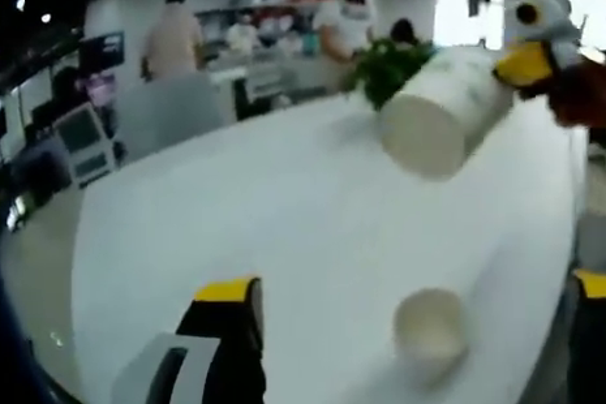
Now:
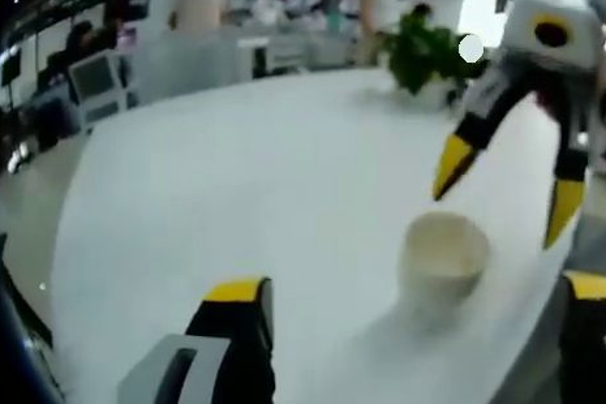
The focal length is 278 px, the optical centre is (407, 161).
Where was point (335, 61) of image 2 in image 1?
[315, 85]
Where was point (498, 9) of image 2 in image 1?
[471, 12]
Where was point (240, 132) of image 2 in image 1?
[224, 187]
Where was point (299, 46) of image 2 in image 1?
[277, 72]
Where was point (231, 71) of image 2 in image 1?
[212, 111]
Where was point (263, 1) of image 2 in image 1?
[237, 30]
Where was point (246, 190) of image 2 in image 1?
[238, 255]
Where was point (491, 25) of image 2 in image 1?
[467, 30]
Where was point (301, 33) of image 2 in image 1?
[278, 58]
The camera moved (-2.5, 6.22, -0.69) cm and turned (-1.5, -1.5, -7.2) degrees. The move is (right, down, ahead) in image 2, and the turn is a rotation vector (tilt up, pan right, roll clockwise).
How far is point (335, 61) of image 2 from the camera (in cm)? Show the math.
Match in image 1: (315, 85)
Lens distortion: too large to triangulate
Depth ≈ 285.1 cm
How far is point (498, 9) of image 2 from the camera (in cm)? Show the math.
Match in image 1: (471, 12)
Lens distortion: too large to triangulate
Depth ≈ 199.2 cm
